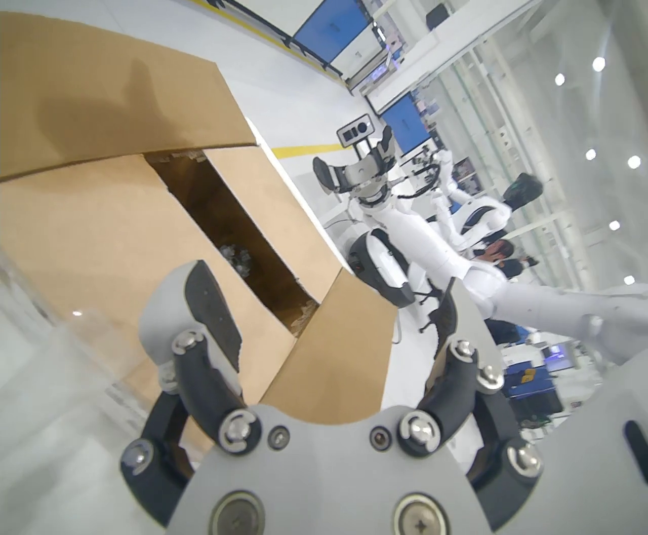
How far back from the lens is point (470,103) in m? Format: JSON
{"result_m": 5.23}
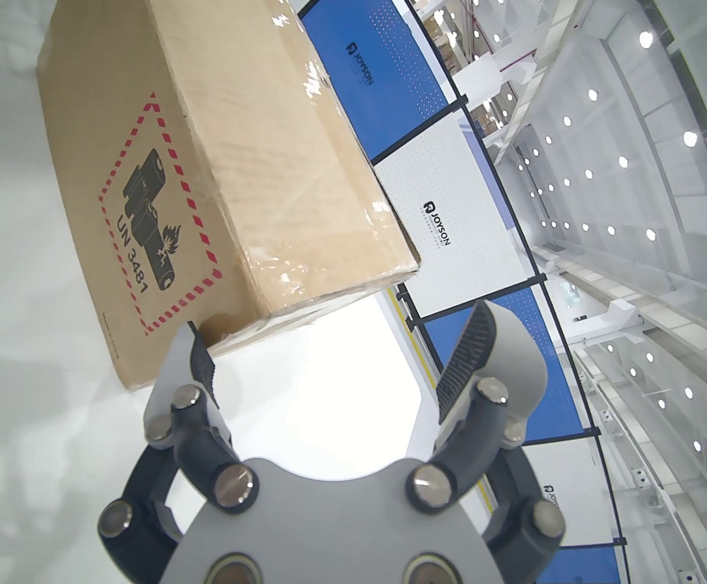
How far back from the lens is point (285,195) in m? Format: JSON
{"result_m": 0.13}
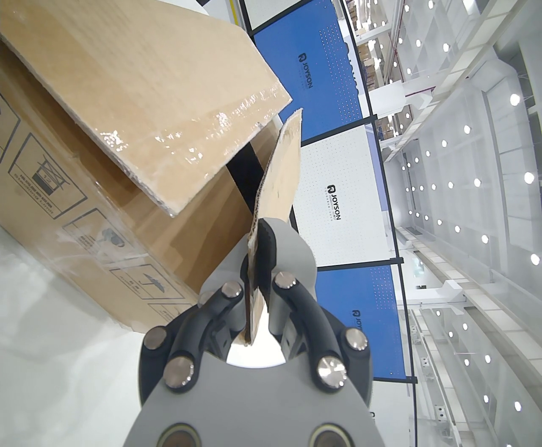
How far back from the lens is point (391,244) in m? Format: JSON
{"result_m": 2.12}
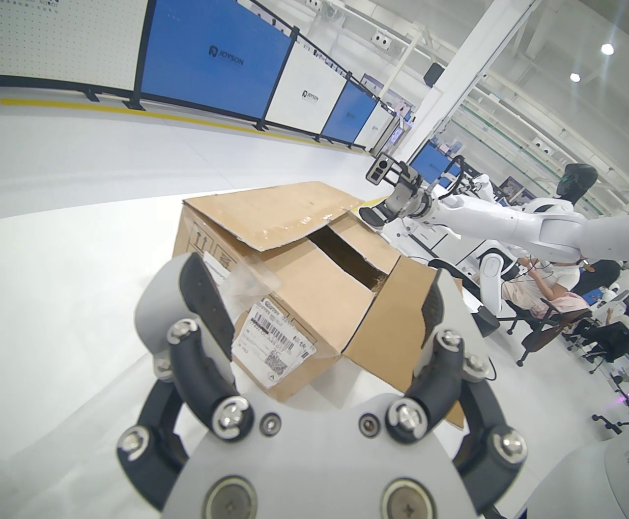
How far back from the lens is point (358,195) in m? Format: JSON
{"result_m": 3.26}
